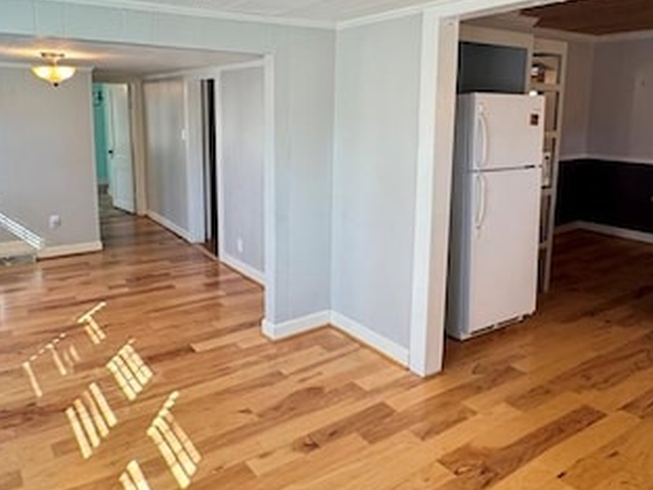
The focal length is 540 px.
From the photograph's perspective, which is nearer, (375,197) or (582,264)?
(375,197)

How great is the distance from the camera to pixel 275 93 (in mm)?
3658

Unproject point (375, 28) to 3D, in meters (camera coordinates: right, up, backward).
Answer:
(0.33, 1.44, -3.43)

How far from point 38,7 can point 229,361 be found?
7.78 ft

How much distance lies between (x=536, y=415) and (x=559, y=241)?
4.20 metres

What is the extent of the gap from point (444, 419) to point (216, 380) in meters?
1.39

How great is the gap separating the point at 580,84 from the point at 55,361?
6.56 meters

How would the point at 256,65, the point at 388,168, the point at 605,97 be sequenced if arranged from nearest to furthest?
the point at 388,168 < the point at 256,65 < the point at 605,97

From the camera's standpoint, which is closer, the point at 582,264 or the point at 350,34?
the point at 350,34

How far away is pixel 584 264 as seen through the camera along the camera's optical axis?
579 cm

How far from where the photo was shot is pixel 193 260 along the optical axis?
597 cm

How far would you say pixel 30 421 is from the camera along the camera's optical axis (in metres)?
3.02

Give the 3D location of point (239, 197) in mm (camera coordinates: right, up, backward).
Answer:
(-861, 506, -5450)

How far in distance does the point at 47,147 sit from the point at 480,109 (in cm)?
466

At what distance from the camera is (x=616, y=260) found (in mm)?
5907

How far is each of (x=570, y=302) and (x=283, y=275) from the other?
2.55 m

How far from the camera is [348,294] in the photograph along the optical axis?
13.5 ft

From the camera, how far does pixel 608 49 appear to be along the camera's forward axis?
663 centimetres

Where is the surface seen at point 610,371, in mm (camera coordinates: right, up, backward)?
(1817, -785, -3492)

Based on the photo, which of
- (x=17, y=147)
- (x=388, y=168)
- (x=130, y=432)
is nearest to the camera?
(x=130, y=432)

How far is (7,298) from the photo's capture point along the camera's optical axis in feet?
15.9

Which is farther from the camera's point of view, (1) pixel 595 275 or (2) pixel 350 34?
(1) pixel 595 275

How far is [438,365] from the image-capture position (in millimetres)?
3524
